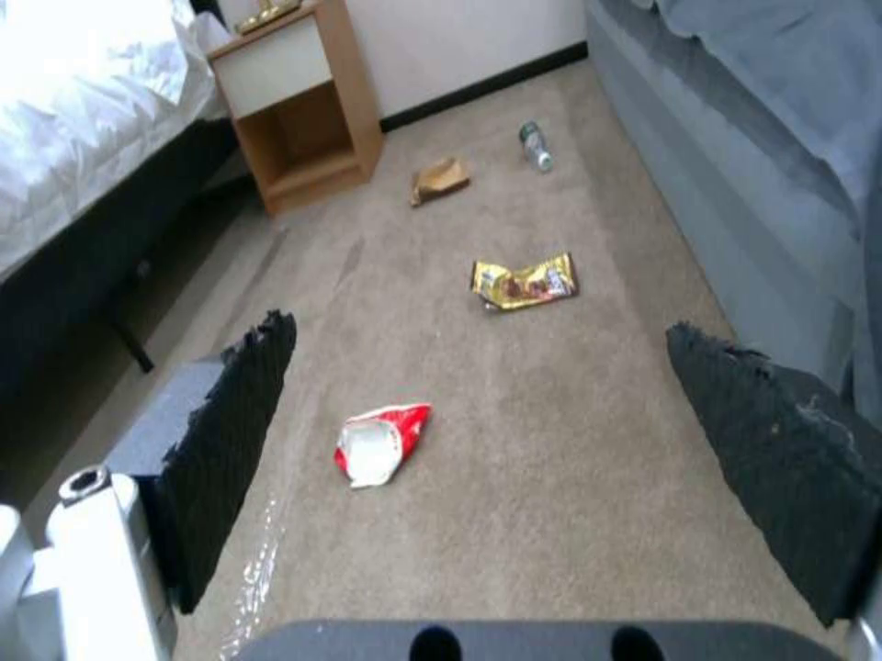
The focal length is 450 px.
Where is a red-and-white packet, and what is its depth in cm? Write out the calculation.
Location: (378, 439)
Edges: (334, 459), (418, 436)
Span in the image = √((418 − 334)² + (459 − 436)²) = 87 px
Real span ≈ 14.0 cm
Distance from the camera = focal length × real span ÷ span in the image = 450 × 14.0 ÷ 87 = 72.4 cm
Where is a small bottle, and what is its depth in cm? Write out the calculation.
Location: (537, 154)
Edges: (524, 123), (545, 172)
Span in the image = √((545 − 524)² + (172 − 123)²) = 53 px
Real span ≈ 14.4 cm
Distance from the camera = focal length × real span ÷ span in the image = 450 × 14.4 ÷ 53 = 122.3 cm
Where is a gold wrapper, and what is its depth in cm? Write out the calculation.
Location: (549, 281)
Edges: (471, 288), (576, 277)
Span in the image = √((576 − 471)² + (288 − 277)²) = 106 px
Real span ≈ 19.7 cm
Distance from the camera = focal length × real span ÷ span in the image = 450 × 19.7 ÷ 106 = 83.6 cm
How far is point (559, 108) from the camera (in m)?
1.44
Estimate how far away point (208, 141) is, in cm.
150.0
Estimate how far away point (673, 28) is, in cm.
61.0
